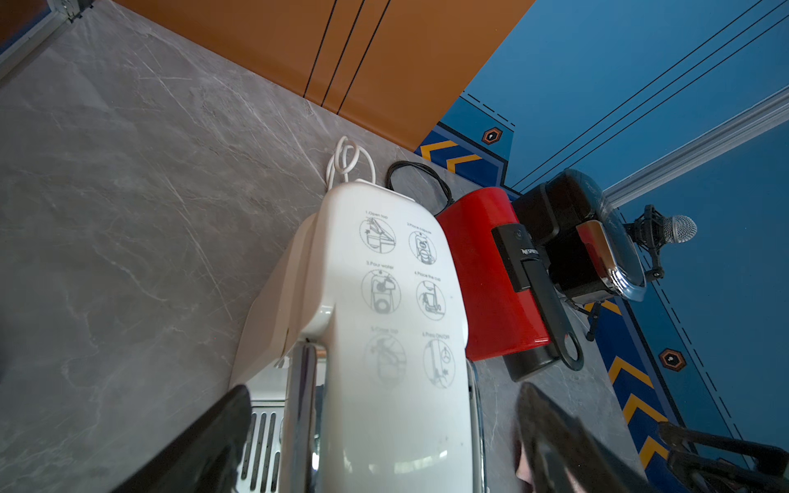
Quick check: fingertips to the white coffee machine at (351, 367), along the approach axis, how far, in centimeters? 1.9 centimeters
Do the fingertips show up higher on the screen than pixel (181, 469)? yes
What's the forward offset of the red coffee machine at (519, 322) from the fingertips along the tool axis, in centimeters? 16.0 centimeters
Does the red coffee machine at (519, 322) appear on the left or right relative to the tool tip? right
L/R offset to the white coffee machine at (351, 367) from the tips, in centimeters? left 1.4 centimeters
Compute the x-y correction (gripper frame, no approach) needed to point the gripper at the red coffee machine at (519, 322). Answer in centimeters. right 14.0 centimeters, then down 11.3 centimeters
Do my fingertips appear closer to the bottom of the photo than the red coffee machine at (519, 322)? yes
